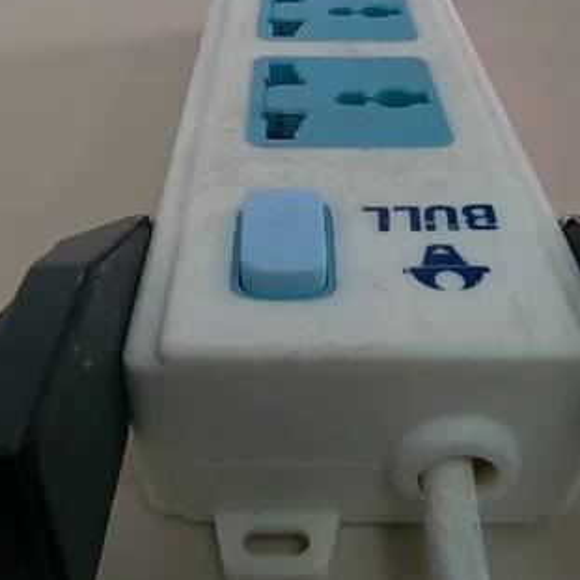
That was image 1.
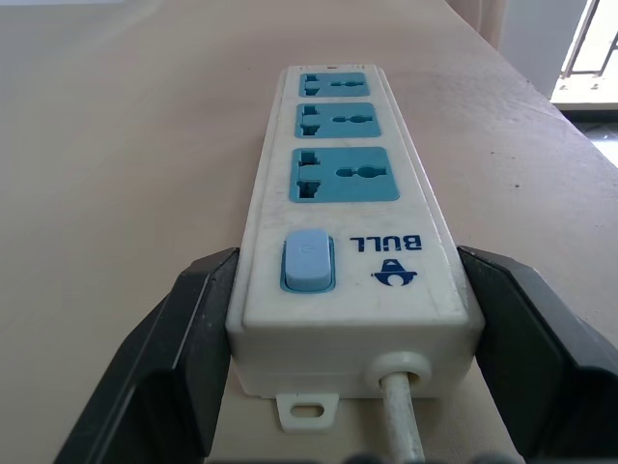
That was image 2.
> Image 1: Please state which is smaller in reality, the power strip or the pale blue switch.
the pale blue switch
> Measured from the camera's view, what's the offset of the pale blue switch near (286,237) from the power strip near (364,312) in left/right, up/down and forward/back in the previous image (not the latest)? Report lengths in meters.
left 0.009 m, up 0.008 m and forward 0.006 m
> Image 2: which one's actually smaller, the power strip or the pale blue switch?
the pale blue switch
